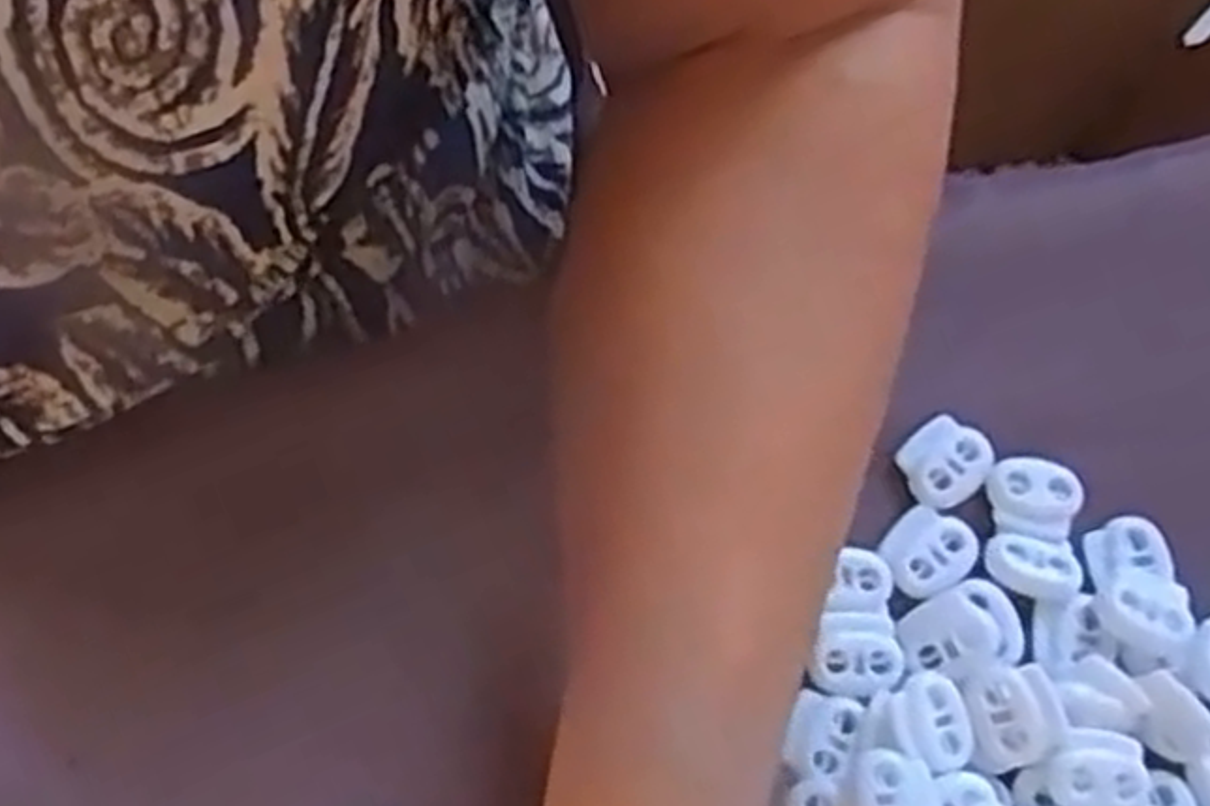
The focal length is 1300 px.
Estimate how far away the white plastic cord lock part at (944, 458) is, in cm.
31.8
